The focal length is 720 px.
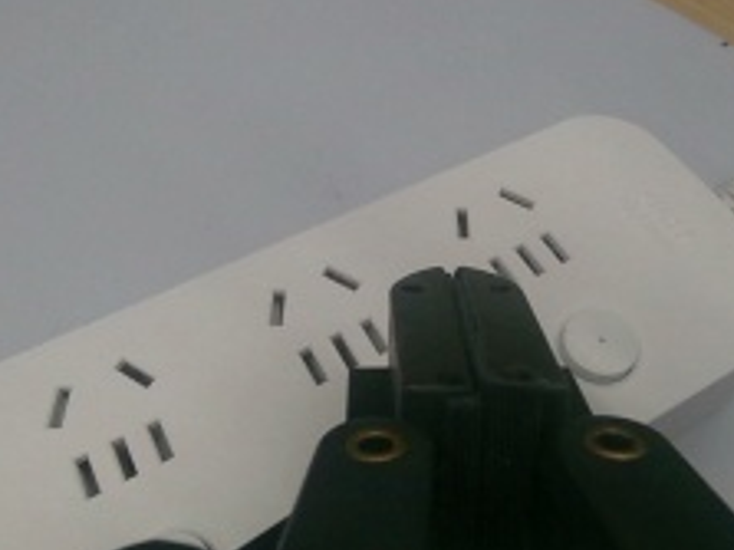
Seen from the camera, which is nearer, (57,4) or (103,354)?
(103,354)

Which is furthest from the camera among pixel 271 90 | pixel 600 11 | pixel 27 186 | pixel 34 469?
pixel 600 11

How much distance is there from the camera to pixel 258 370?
0.126 metres

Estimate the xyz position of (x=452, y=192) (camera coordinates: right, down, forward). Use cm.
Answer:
(1.8, -1.7, 14.9)

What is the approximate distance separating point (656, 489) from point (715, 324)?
0.083 meters

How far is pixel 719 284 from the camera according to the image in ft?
0.454

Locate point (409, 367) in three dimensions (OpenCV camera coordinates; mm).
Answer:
(5, 10, 78)

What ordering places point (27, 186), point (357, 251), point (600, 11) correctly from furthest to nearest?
point (600, 11) → point (27, 186) → point (357, 251)

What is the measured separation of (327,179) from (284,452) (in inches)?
3.63

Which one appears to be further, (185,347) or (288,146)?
(288,146)

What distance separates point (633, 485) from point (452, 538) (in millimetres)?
23

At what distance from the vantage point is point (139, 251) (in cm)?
17.8

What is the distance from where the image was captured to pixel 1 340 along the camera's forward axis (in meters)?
0.164

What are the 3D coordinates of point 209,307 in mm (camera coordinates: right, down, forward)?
(-29, 6, 133)

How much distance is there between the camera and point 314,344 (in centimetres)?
12.9

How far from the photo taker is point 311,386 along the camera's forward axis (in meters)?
0.125

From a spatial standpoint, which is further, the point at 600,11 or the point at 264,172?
the point at 600,11

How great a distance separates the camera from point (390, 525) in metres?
0.059

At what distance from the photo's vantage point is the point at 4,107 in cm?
20.5

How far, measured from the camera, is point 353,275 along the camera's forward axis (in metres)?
0.138

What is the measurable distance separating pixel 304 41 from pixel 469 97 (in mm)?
55

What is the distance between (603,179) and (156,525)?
110 mm

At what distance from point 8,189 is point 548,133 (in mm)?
138
